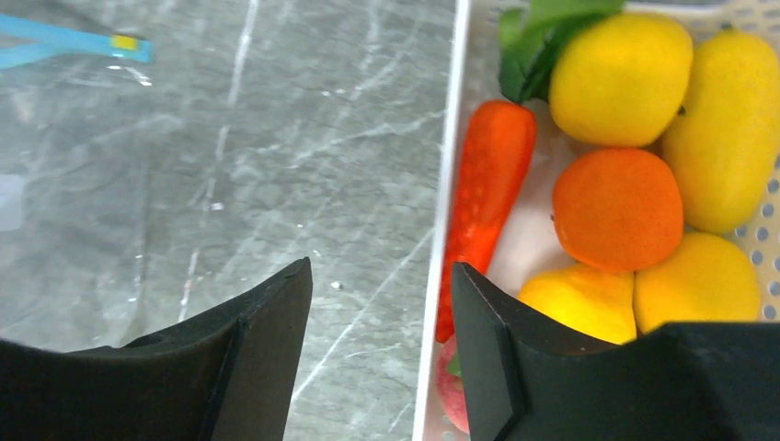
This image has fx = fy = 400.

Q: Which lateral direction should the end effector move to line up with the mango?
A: right
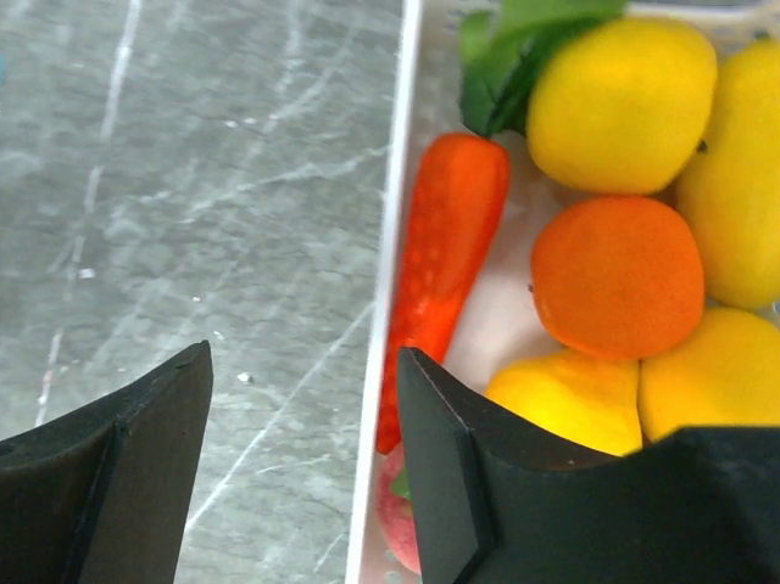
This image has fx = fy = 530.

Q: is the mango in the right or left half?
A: right
